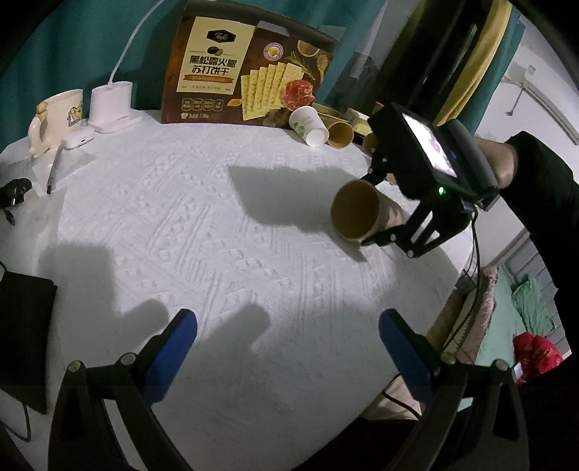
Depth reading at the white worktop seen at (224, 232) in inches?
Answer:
8.3 inches.
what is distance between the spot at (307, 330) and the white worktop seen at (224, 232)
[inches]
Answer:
4.7 inches.
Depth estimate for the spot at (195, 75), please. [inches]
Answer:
10.9 inches.
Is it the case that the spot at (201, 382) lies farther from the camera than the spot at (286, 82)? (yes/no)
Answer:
No.
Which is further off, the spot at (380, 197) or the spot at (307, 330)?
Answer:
The spot at (380, 197).
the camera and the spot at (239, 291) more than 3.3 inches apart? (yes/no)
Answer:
Yes.
